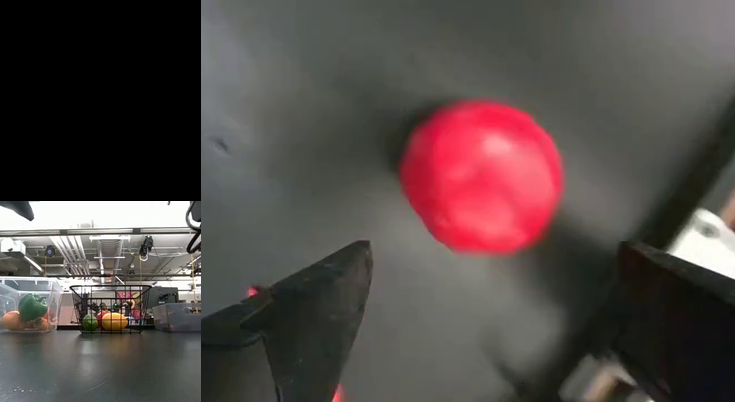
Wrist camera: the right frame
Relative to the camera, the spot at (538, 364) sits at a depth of 24.5 centimeters.
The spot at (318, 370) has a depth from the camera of 7.7 centimeters.
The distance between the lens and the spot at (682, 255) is 22.1 centimeters.
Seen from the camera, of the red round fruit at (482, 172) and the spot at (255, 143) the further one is the spot at (255, 143).
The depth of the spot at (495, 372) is 23.9 centimeters.
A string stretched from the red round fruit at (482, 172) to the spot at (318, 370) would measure 9.0 centimeters.
